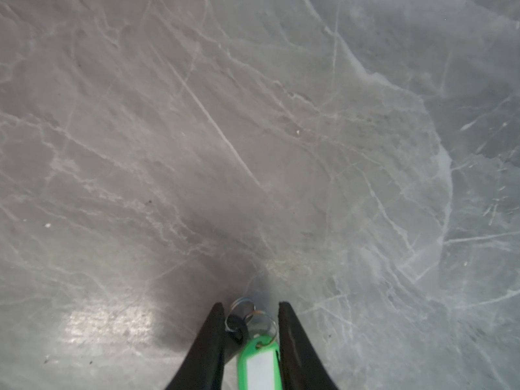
**To aim at the green tag at pixel (259, 361), where should the TCP go, across and up or down?**
right 0.005 metres and down 0.026 metres

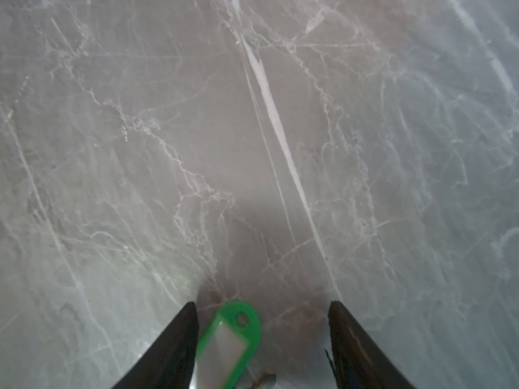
**To aim at the green tag at pixel (232, 339), where should the TCP go, across and up or down?**
left 0.013 metres and down 0.014 metres

